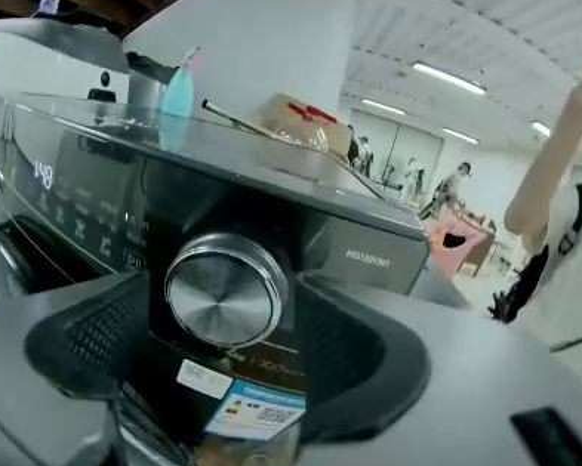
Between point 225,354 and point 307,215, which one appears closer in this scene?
point 307,215

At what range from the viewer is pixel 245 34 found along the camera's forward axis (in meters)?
1.132

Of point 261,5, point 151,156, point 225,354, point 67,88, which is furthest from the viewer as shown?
point 261,5

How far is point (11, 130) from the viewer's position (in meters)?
0.089

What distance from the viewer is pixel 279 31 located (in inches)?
45.78

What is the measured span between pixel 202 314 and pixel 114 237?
0.255ft

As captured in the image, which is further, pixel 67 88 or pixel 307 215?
pixel 67 88

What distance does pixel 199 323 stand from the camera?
4.58 inches

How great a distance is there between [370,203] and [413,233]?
0.106ft

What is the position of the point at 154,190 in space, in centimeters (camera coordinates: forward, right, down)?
(11.0, -7.7, -2.2)

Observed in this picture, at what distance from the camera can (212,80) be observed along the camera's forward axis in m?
1.265

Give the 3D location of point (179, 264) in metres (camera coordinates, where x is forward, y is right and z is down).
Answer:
(0.105, -0.054, 0.018)

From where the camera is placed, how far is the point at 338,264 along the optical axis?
12.9cm

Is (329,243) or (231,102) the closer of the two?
(329,243)

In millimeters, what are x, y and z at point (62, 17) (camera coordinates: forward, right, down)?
(221, -640, -615)

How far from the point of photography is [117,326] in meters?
0.067

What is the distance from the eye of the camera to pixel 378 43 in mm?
2763

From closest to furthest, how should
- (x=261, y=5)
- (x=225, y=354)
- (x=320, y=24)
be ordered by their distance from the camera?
(x=225, y=354) → (x=261, y=5) → (x=320, y=24)

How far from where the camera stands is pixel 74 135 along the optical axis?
0.099 meters

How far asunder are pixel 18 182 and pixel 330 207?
0.274 metres

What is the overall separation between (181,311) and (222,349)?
49 millimetres

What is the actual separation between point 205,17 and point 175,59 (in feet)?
1.305

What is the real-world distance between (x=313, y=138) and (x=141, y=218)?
2.738 feet
